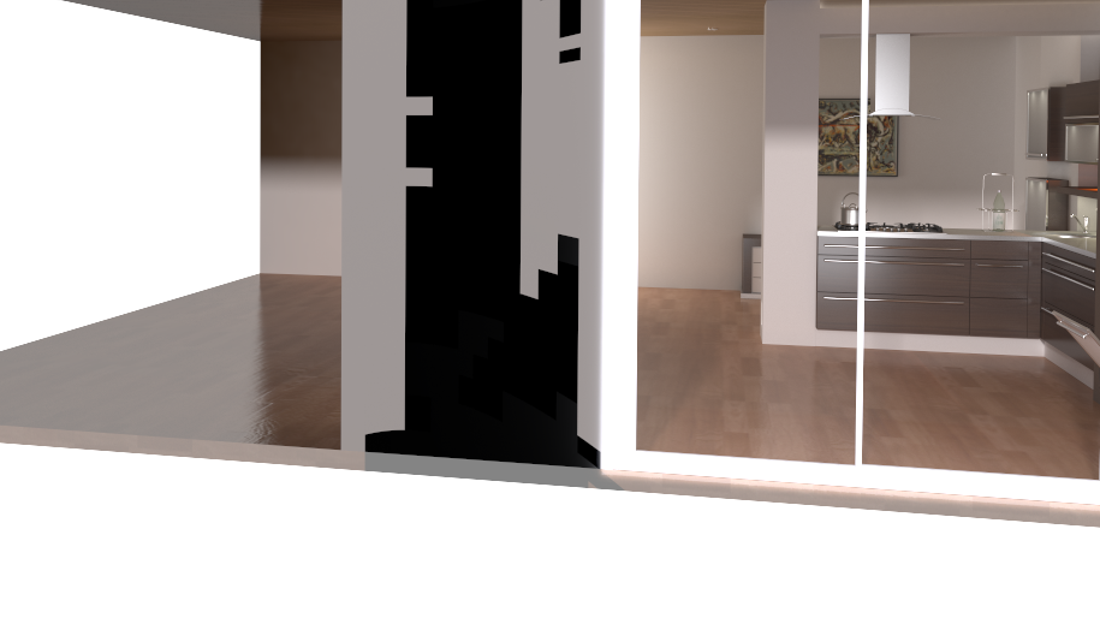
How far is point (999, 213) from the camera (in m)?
8.258
